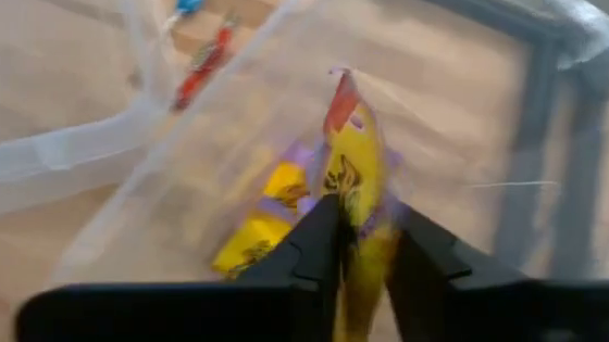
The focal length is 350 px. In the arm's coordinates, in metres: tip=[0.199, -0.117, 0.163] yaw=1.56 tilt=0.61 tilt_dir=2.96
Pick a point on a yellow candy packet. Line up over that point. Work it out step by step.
Yellow candy packet: pixel (349, 174)
Spot straight below the gripper: (364, 207)
Error right in the image ≈ -0.005 m
Error up in the image ≈ 0.009 m
Image right, in the arm's axes = (cos(yaw), sin(yaw)) = (cos(1.56), sin(1.56)) = (0.011, 1.000)
Image up, in the arm's axes = (-sin(yaw), cos(yaw)) = (-1.000, 0.011)
Move = error right × image right + error up × image up = -0.005 × (0.011, 1.000) + 0.009 × (-1.000, 0.011) = (-0.009, -0.005) m
Goal = tip + move = (0.199, -0.117) + (-0.009, -0.005) = (0.190, -0.122) m
Distance to move = √((-0.009)² + (-0.005)²) = 0.010 m
Lined up before moving (within 0.02 m)? 0.010 < 0.02, so yes
